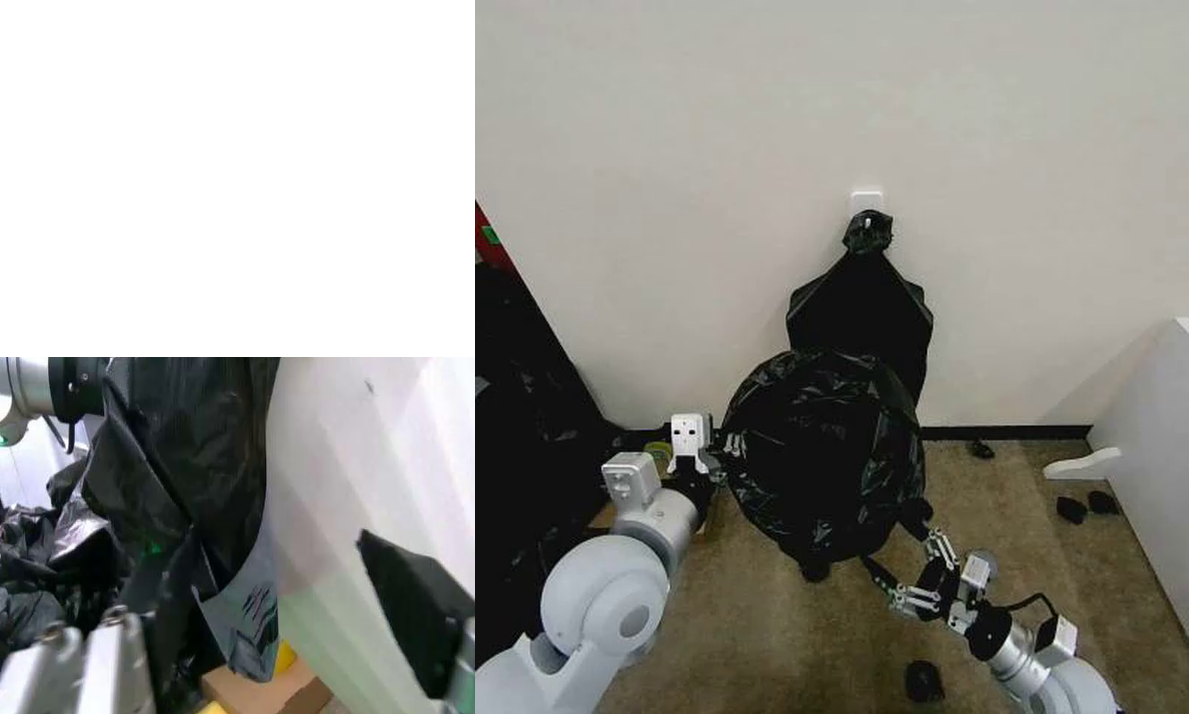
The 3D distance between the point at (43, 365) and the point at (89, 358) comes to 1.5 inches.
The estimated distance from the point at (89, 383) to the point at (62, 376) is 0.9 inches.
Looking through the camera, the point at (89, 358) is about 11.2 inches away.
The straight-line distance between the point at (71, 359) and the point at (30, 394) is 1.7 inches.
